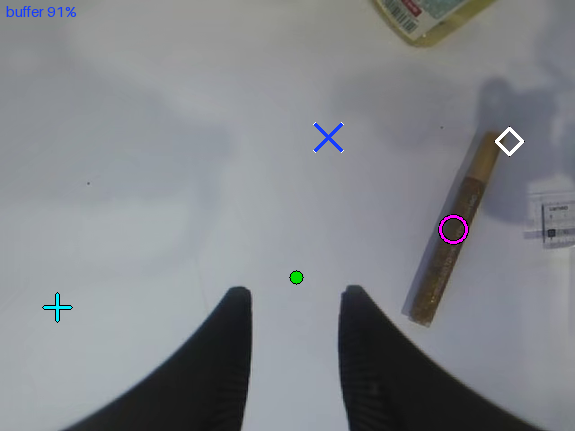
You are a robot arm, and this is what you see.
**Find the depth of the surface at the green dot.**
approx. 28.1 cm

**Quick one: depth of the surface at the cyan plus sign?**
approx. 26.8 cm

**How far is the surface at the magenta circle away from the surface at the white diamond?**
approx. 7.0 cm

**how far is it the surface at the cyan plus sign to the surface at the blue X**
approx. 19.5 cm

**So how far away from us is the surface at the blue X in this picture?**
approx. 28.0 cm

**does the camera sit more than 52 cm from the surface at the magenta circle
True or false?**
false

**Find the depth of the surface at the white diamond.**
approx. 29.1 cm

